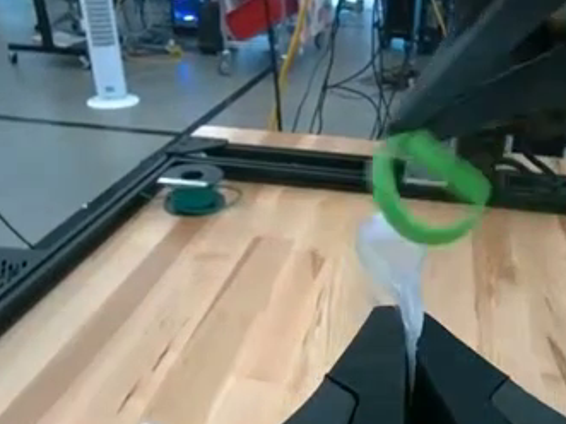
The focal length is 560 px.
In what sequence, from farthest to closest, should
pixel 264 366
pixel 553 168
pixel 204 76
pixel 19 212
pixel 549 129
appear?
pixel 204 76 > pixel 19 212 > pixel 553 168 > pixel 264 366 > pixel 549 129

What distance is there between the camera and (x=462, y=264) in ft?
1.69

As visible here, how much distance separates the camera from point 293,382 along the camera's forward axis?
386 millimetres

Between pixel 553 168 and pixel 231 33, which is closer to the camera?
pixel 553 168

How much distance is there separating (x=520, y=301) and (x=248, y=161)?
0.37m

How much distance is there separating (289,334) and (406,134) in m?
0.30

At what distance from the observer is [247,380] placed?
389 mm

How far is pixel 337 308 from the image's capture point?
46.0 cm

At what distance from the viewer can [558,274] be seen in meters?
0.49

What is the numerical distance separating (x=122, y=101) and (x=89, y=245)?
3006 millimetres

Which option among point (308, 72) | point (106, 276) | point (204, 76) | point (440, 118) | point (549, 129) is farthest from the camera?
point (204, 76)

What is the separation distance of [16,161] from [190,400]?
2571 millimetres

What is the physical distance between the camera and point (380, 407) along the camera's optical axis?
0.06 meters

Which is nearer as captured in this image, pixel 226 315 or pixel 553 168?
pixel 226 315

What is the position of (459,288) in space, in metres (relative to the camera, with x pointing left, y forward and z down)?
(-0.158, 0.479, 0.068)

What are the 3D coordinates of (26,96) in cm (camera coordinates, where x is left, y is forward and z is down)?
(152.1, 355.8, -68.6)

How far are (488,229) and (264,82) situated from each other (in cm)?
333.7

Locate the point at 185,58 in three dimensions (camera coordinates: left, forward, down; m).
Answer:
(0.720, 4.383, -1.155)

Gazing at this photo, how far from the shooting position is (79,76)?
396.4cm

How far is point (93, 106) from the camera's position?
3.35 metres

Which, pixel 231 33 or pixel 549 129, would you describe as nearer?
pixel 549 129

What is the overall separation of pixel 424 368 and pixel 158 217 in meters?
0.56

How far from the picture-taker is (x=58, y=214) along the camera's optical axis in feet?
7.18
